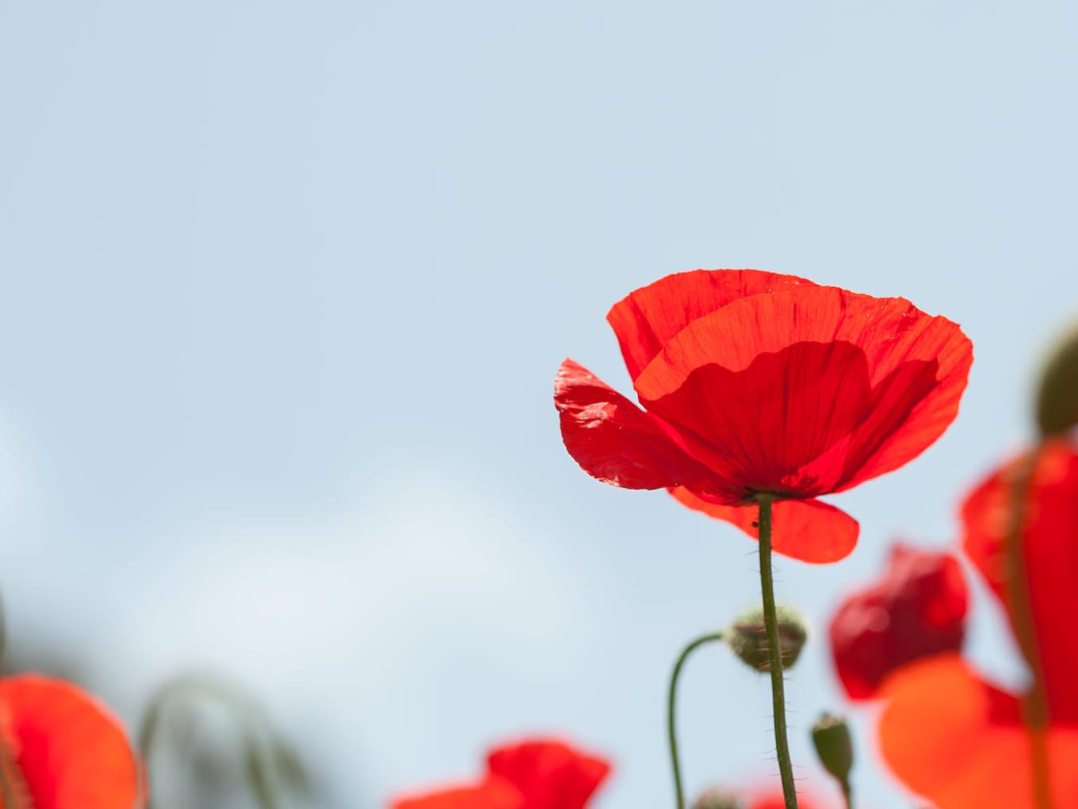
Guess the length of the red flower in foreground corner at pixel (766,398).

2.9 inches

